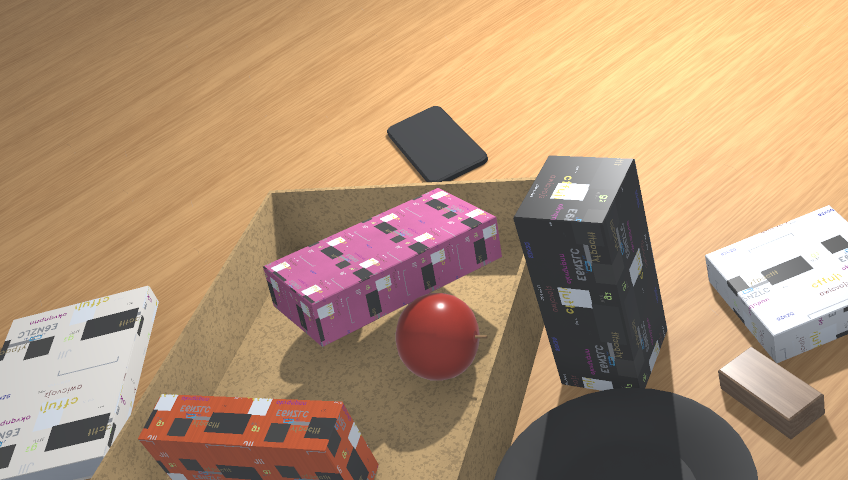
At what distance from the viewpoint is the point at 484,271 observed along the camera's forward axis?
97.3 centimetres

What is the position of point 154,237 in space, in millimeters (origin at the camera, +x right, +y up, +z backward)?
(-312, 3, -1190)

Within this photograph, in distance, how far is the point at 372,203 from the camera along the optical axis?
1.018 m

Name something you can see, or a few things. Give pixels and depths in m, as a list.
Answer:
- phone (437, 145): 1.155 m
- book (71, 384): 0.984 m

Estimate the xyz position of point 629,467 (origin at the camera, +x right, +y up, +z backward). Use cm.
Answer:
(15.1, -16.7, -75.5)

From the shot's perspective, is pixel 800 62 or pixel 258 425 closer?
pixel 258 425

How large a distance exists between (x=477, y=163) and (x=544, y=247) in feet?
1.249

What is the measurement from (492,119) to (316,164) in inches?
8.42

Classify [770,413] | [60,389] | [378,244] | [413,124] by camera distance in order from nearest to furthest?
[770,413]
[378,244]
[60,389]
[413,124]

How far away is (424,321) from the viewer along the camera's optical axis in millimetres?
836

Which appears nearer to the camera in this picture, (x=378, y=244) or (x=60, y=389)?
(x=378, y=244)

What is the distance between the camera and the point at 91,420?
0.935 m

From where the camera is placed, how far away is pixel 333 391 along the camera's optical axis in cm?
90.6

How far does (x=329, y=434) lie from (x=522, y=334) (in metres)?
0.187

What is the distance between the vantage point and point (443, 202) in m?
0.923

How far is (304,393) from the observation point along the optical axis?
2.999ft

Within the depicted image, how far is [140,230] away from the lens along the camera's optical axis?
1.211m

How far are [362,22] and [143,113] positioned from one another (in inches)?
13.25
